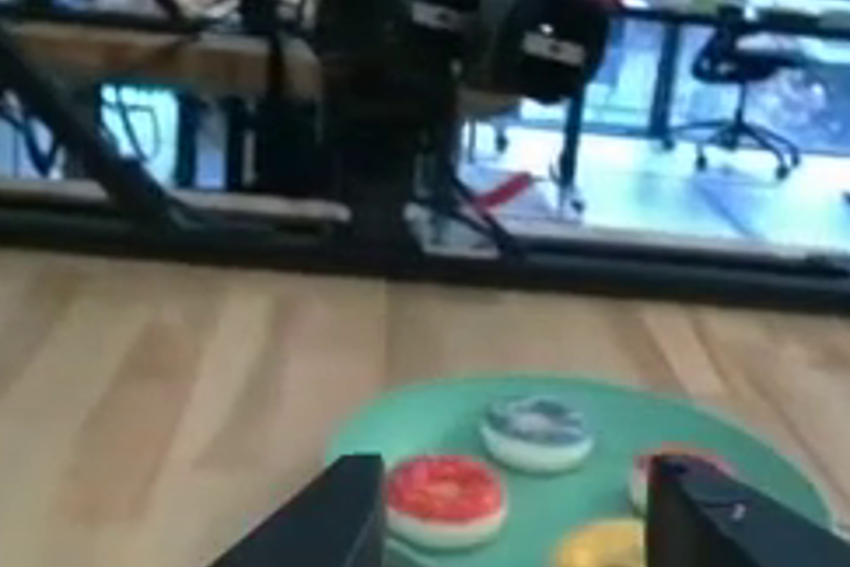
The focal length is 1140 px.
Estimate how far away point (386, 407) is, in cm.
49.7
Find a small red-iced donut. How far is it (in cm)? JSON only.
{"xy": [442, 491], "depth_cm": 43.9}
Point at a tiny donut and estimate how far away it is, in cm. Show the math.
Position in the image: (533, 432)
Opposite edges: (480, 435), (592, 435)
Apparent size = 592 - 480 = 112 px
Real size ≈ 4.9 cm
Depth = focal length * real size / apparent size = 1140 * 4.9 / 112 = 49.9 cm
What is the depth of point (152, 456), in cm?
49.9
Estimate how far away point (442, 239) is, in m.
0.768
